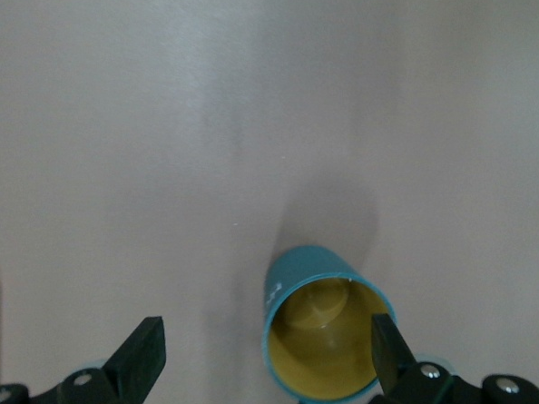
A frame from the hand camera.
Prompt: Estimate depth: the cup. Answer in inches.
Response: 11.1 in.

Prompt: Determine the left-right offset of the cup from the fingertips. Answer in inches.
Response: 1.4 in right.

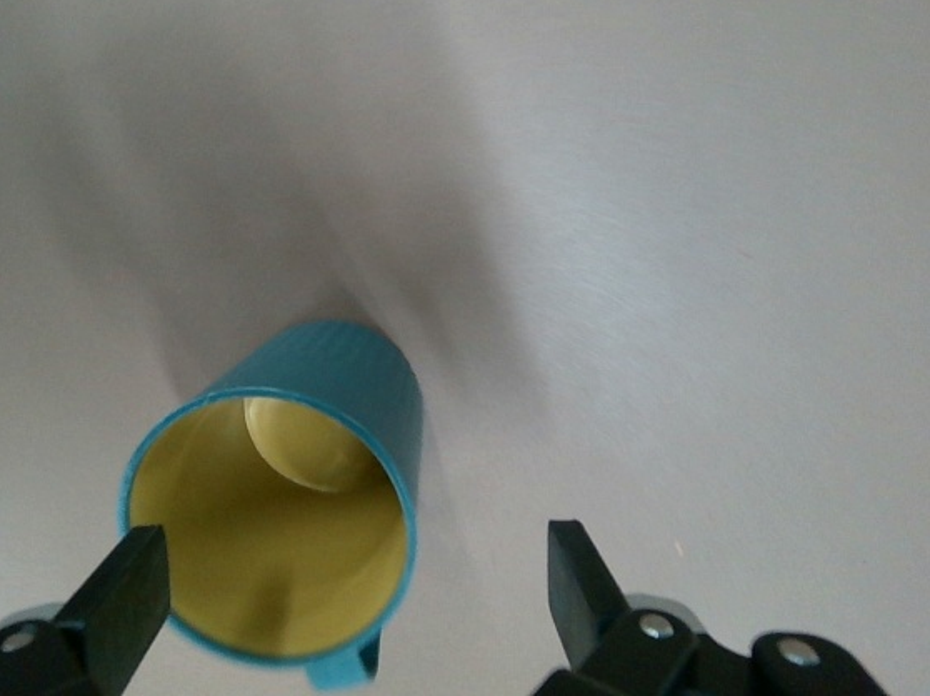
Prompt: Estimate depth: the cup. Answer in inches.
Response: 9.5 in.

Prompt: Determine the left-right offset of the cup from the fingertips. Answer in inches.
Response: 1.4 in left.

